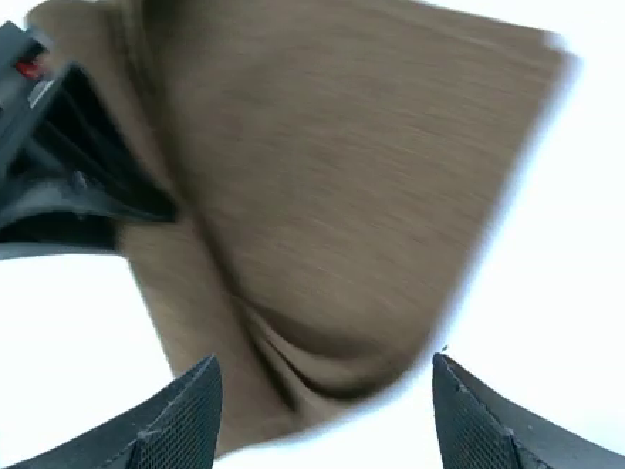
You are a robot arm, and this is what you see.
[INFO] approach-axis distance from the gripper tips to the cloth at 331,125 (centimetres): 14.0
